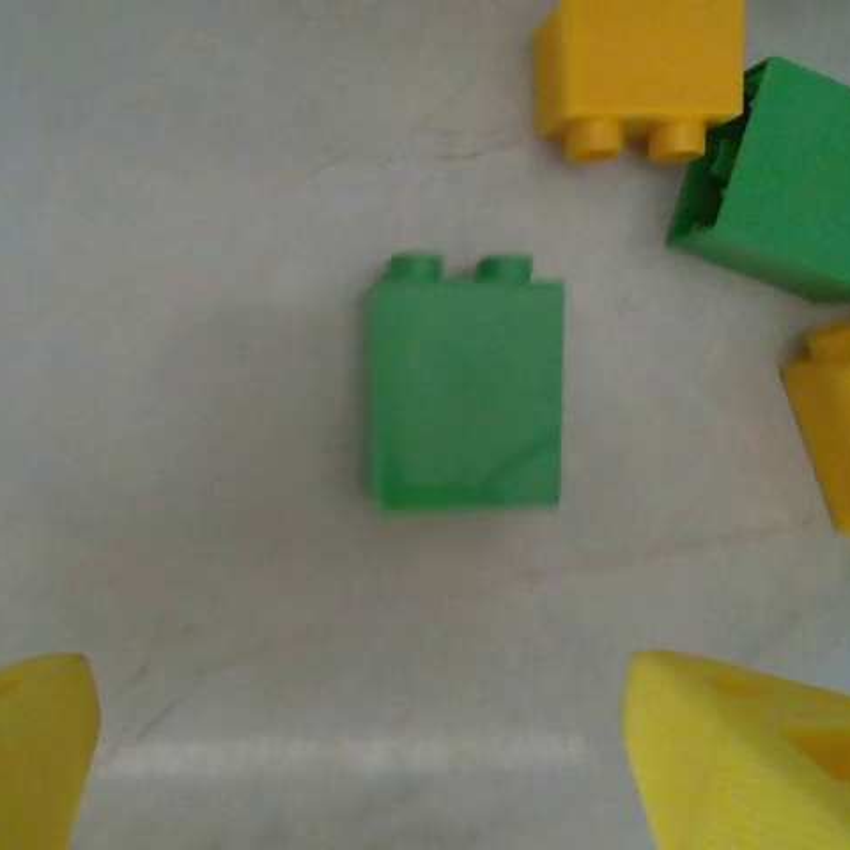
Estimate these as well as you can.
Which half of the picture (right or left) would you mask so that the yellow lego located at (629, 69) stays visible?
left

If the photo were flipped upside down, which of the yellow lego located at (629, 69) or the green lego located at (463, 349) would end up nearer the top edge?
the green lego

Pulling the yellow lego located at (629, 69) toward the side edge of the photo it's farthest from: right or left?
left

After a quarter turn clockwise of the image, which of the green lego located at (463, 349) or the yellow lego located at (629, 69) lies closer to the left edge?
the green lego

